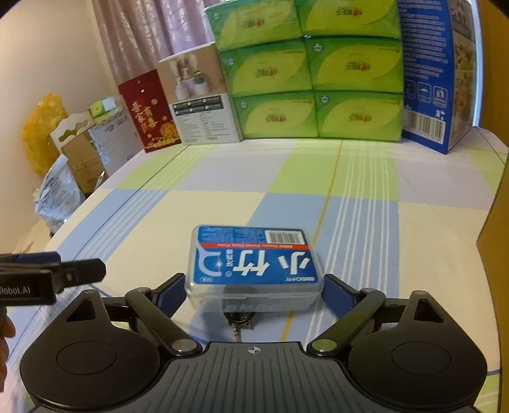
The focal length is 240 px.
Operator: Longest visible extent of the blue label at pixel (244, 255)?
Robot: About 0.075 m
Operator: Depth-wise, which is further back, the cardboard box at pixel (271, 68) or the blue label at pixel (244, 255)?
Robot: The cardboard box
Operator: What is the distance between the blue label at pixel (244, 255) and the cardboard box at pixel (271, 68), measured point to point?
Robot: About 0.280 m
